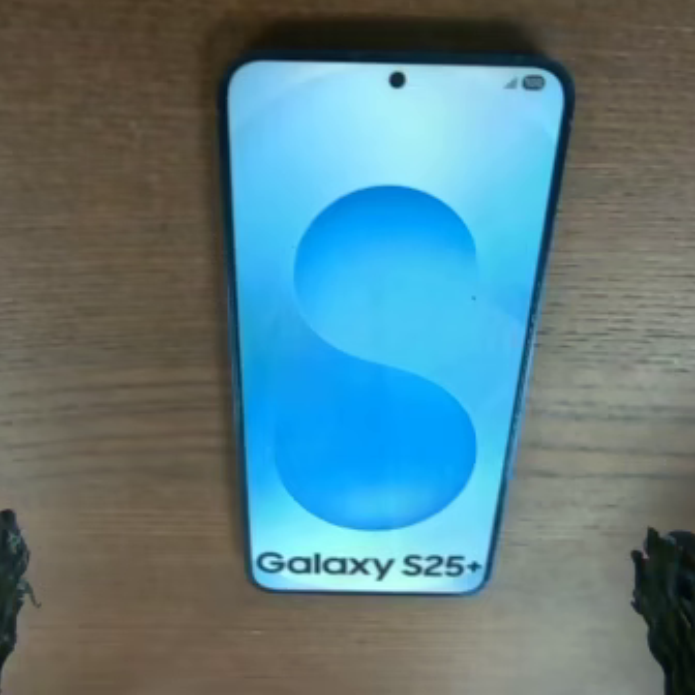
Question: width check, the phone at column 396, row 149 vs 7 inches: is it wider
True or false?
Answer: False.

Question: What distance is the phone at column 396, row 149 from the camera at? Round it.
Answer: 15 centimeters.

